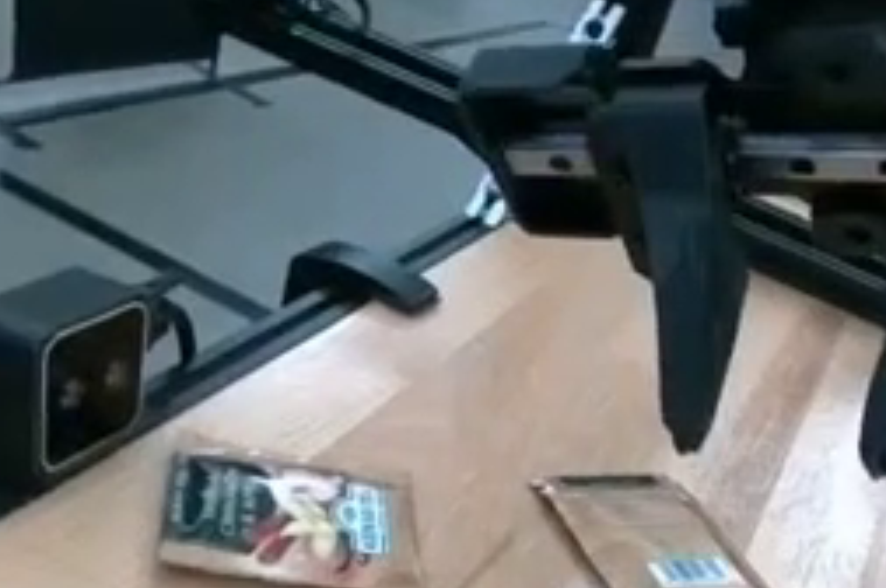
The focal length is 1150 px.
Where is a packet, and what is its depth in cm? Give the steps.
Pixel: (274, 519)
Edges: (165, 502), (414, 540)
Size in the image = sqrt((414 - 165)^2 + (540 - 502)^2) = 252 px
Actual size ≈ 7.5 cm
Depth = focal length * actual size / size in the image = 1150 * 7.5 / 252 = 34.2 cm
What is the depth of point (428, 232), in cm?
56.5
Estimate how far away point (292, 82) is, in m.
3.17
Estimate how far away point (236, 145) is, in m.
2.65
